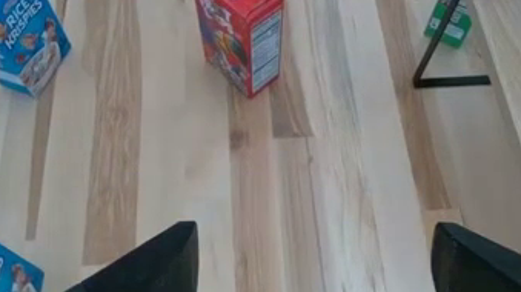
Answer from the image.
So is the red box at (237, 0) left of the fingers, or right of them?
left
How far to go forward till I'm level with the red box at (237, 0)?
34.0 centimetres
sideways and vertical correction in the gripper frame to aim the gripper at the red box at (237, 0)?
left: 4.0 centimetres, up: 3.4 centimetres
